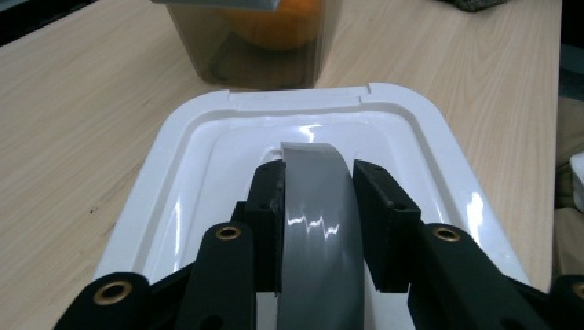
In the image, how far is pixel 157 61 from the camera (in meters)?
0.34

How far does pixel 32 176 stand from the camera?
0.24 meters

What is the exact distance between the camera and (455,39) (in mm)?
342

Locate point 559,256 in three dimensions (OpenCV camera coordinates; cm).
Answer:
(23.7, 8.1, 26.3)

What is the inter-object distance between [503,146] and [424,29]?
19.0 cm

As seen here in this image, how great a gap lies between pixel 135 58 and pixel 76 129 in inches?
4.61

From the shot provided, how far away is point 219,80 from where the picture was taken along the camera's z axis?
0.30 meters

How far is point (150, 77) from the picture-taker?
1.049ft

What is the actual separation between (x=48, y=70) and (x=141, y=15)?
14.3 centimetres

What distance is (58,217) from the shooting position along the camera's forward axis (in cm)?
21.6

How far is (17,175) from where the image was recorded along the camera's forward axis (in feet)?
0.80

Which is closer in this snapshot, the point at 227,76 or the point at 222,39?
the point at 222,39

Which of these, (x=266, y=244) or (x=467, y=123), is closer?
(x=266, y=244)

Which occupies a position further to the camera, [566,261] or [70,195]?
[566,261]

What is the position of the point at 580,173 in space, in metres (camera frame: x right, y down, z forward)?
(0.297, 0.009, 0.306)

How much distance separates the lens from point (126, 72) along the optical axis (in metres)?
0.33

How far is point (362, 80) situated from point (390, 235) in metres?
0.26

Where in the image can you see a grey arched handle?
[317, 227]
